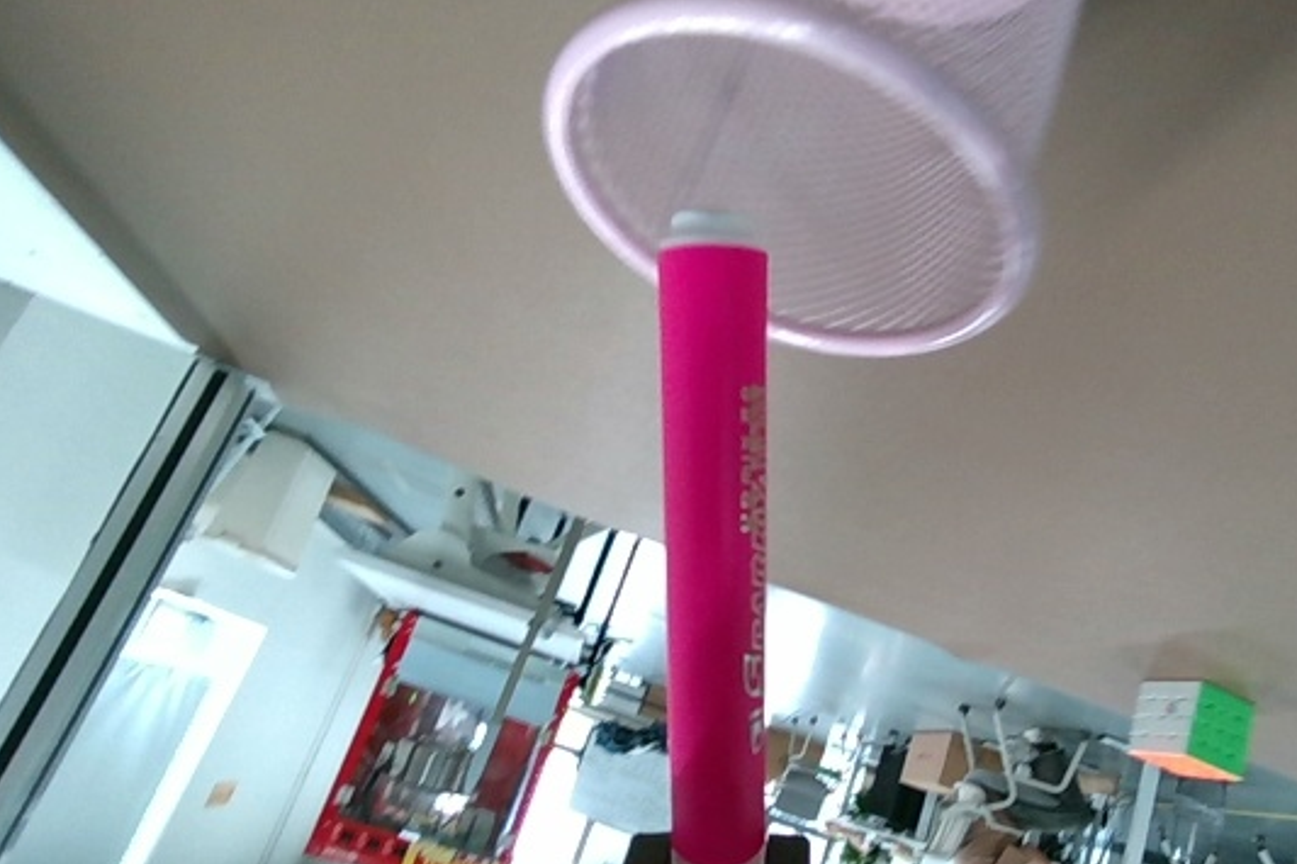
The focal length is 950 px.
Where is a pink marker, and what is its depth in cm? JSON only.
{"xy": [711, 271], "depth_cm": 12.6}
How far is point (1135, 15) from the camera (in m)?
0.21
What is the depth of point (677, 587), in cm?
13.7
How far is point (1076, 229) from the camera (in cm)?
28.5
